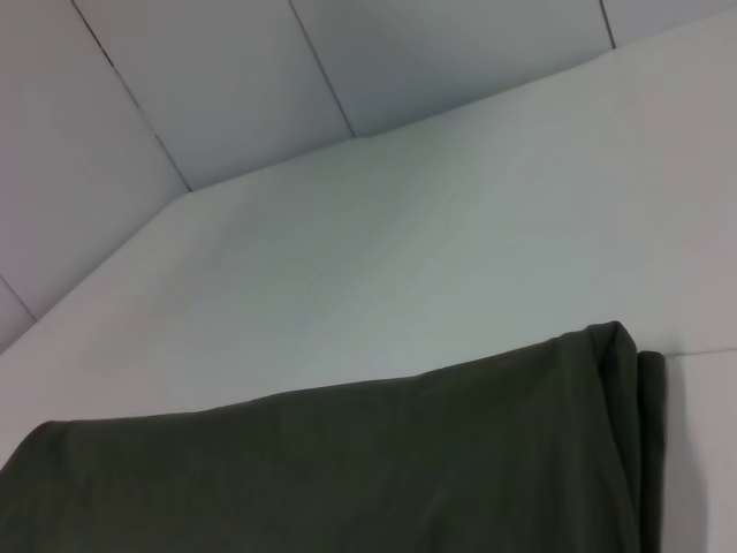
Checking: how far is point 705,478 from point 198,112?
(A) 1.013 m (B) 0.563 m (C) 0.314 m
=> A
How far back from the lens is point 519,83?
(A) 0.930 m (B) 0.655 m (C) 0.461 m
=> A
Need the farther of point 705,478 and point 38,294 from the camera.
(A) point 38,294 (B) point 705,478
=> A
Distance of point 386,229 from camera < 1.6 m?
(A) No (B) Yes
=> B
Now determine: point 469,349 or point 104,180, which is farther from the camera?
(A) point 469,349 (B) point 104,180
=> B
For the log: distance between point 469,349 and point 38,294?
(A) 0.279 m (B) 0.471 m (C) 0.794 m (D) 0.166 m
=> C
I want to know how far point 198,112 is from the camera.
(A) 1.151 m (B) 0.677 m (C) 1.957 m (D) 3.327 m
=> A
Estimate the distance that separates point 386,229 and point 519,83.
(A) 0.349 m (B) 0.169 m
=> A
